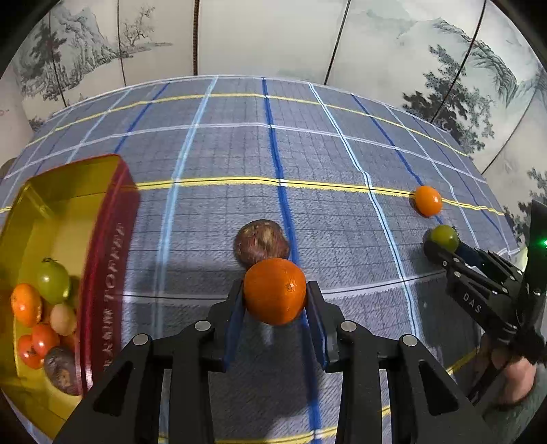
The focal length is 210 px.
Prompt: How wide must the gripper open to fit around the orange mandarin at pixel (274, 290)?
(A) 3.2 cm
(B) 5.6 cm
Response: A

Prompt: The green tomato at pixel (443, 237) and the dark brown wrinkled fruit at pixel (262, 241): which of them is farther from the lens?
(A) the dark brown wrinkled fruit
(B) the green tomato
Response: B

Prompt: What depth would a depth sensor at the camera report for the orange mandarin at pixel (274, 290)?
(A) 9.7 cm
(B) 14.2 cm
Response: A

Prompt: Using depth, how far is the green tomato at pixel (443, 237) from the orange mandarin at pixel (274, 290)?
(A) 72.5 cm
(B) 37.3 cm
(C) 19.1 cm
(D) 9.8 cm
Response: C

